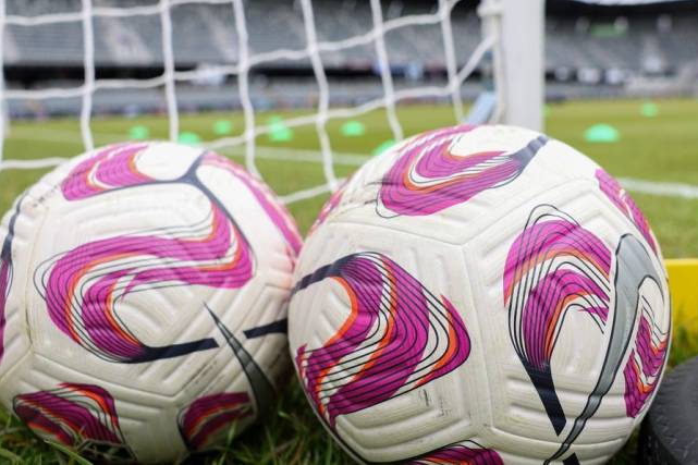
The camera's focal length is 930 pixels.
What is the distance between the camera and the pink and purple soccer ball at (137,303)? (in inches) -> ~22.8 inches.
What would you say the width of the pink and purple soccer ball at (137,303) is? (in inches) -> ~8.7 inches.
